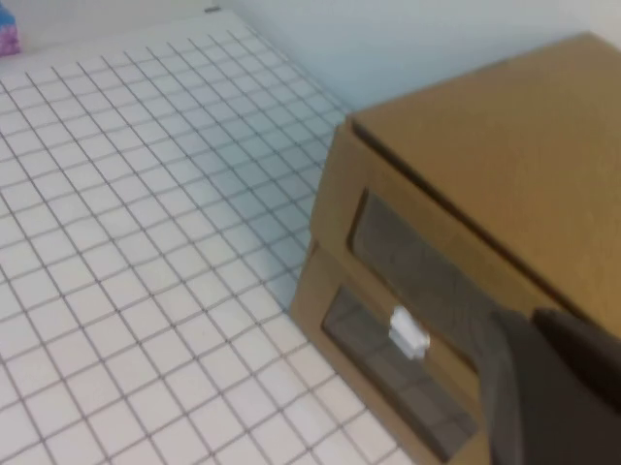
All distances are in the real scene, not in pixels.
[request] What's the as-the-crow-flies distance from the point at x=16, y=368 to the point at x=81, y=294? Use a full sentence.
[reply] The point at x=16, y=368 and the point at x=81, y=294 sit about 9.3 cm from each other.
[request] Using depth, how far is the point at x=261, y=273 from the point at x=327, y=110? Use a full sentence.
[reply] The segment joining the point at x=261, y=273 and the point at x=327, y=110 has a length of 33.8 cm.
[request] In three-dimensional space, how far apart are the point at x=208, y=205 and the point at x=97, y=315? Use a full sentence.
[reply] The estimated distance from the point at x=97, y=315 to the point at x=208, y=205 is 19.3 cm.
[request] Given 30 cm, is the point at x=261, y=273 nearer the camera than that?
[reply] No
[request] How far from the camera would you say the point at x=208, y=205 is? Use a full sentence.
[reply] From the viewpoint of this photo, the point at x=208, y=205 is 71.1 cm away.
[request] depth of the point at x=81, y=294
Use a full sentence.
[reply] The camera is separated from the point at x=81, y=294 by 59.9 cm.
[request] Check which of the point at x=327, y=110 and the point at x=254, y=338 is farther from the camera. Use a full sentence.
[reply] Between the point at x=327, y=110 and the point at x=254, y=338, the object deeper in the scene is the point at x=327, y=110.
